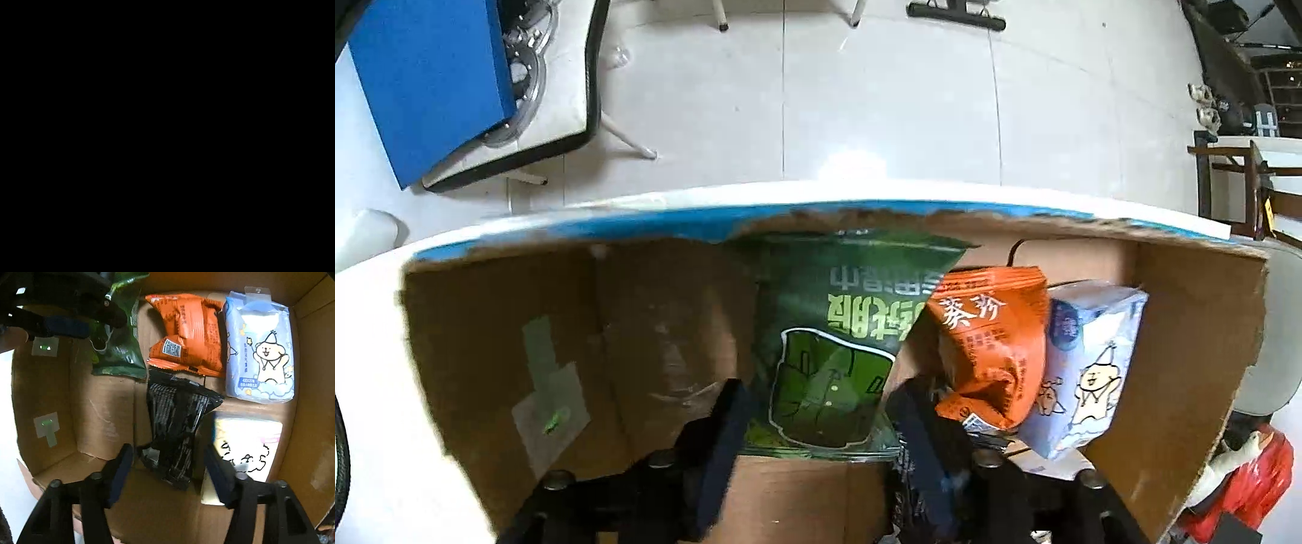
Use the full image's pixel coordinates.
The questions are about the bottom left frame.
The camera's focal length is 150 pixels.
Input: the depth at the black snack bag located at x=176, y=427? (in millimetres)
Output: The camera is 151 millimetres from the black snack bag located at x=176, y=427.
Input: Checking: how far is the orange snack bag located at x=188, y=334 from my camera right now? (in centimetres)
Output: 11.0 centimetres.
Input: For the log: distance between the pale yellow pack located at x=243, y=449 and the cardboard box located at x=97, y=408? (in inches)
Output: Best guess: 7.2 inches.
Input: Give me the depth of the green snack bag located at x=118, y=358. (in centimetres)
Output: 14.0 centimetres, roughly.
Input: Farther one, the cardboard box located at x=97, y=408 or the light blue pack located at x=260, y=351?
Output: The cardboard box is deeper.
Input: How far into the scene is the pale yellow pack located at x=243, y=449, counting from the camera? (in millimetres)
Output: It's about 108 millimetres away.
